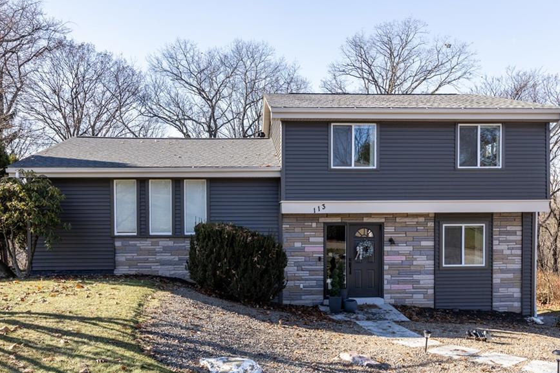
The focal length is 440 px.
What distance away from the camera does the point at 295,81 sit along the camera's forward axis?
100ft

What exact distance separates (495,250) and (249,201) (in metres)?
6.59

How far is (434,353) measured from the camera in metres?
7.04

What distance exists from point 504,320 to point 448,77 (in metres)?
21.8

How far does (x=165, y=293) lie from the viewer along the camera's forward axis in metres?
8.97

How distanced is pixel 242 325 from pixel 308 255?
412 centimetres

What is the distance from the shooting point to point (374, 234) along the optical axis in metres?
11.7

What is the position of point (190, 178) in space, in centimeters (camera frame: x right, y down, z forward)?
(-236, -20, 1165)

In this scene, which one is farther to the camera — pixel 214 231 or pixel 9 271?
pixel 9 271

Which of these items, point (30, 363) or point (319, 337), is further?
point (319, 337)

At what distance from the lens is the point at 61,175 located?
11.2 meters

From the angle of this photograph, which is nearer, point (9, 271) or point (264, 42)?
point (9, 271)

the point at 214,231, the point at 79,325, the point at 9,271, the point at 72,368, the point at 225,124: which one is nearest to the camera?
the point at 72,368

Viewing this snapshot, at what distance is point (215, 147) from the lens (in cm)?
1377

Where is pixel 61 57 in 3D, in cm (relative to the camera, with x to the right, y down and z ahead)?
(-1316, -779, 2673)

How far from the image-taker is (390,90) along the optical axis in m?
28.9

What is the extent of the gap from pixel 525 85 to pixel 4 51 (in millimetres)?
26368

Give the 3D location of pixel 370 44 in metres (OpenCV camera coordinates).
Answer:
(6.19, -9.73, 30.84)

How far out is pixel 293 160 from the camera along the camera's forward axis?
1098 cm

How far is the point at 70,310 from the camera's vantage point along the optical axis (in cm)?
684

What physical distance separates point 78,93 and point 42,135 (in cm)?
367

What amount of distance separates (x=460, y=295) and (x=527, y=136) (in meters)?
4.43

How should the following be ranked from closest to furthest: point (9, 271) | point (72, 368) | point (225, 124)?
point (72, 368) → point (9, 271) → point (225, 124)
